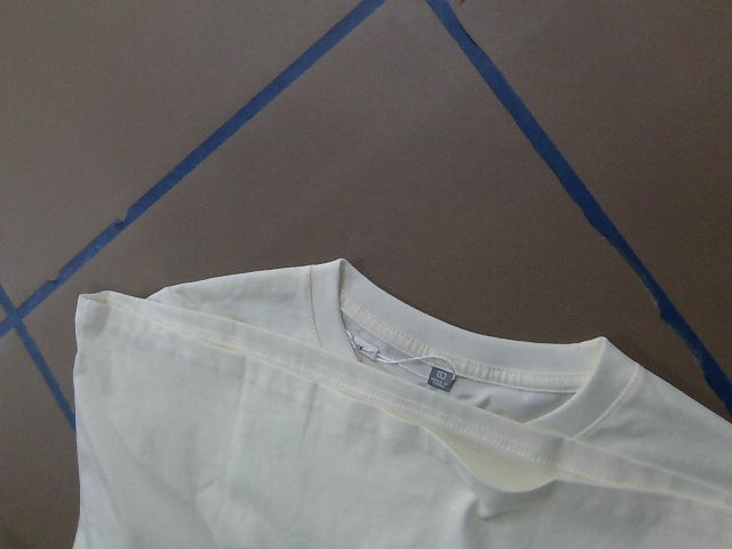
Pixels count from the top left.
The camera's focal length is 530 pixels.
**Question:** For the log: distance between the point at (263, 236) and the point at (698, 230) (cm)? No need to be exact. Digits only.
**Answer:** 26

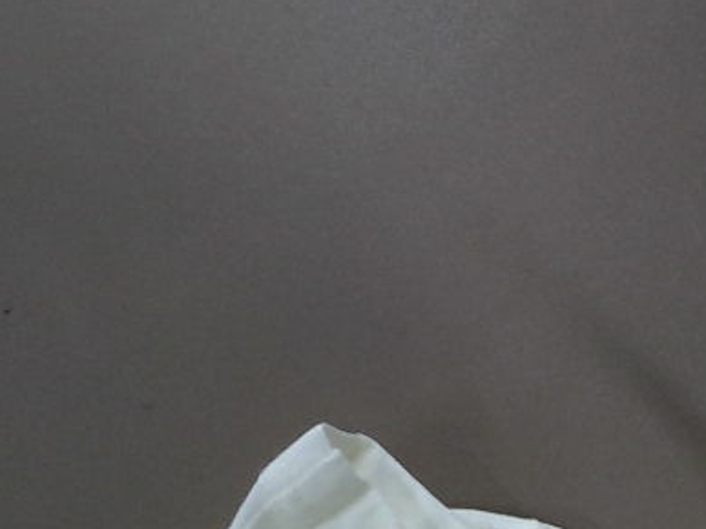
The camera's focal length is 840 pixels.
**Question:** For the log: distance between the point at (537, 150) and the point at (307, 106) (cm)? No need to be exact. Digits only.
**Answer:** 7

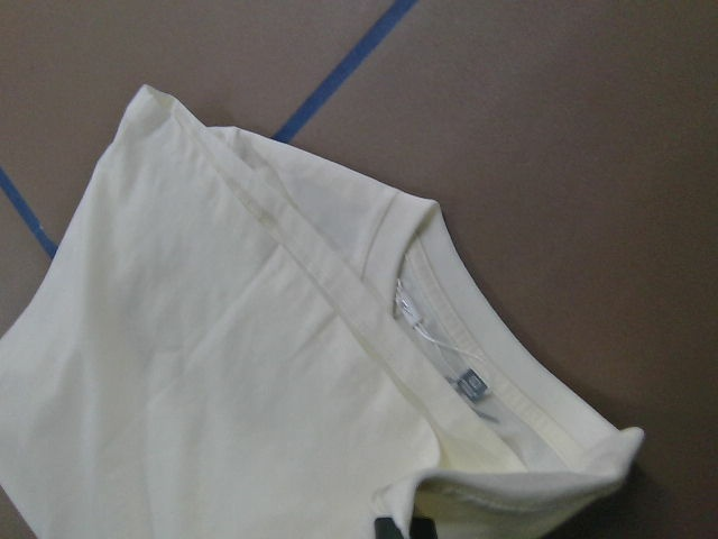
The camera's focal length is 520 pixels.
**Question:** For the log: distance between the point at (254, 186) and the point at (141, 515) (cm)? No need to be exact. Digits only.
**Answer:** 23

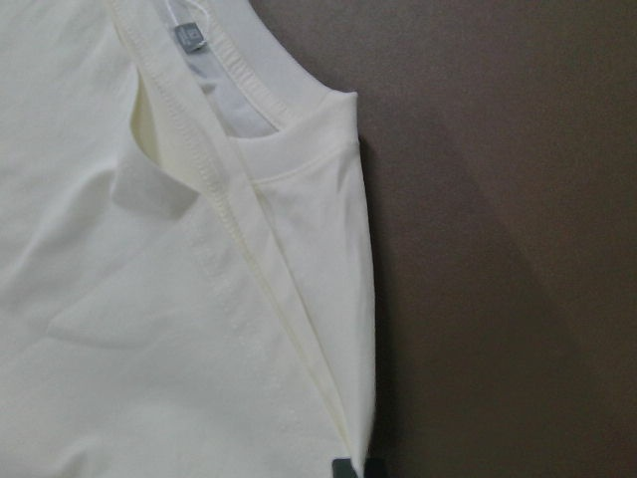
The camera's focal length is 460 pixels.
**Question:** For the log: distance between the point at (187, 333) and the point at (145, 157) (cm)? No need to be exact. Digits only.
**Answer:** 9

